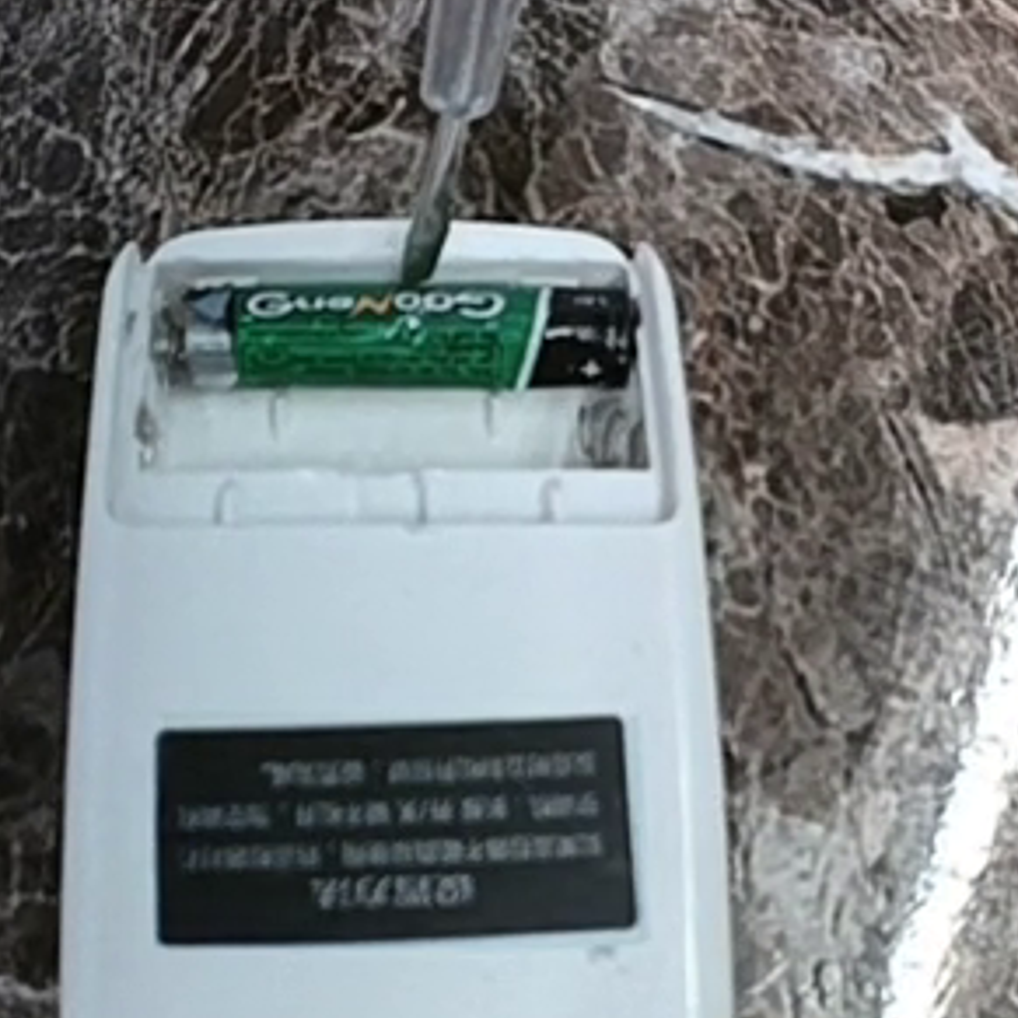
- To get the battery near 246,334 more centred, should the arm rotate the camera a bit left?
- yes
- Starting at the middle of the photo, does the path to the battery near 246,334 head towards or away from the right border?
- away from
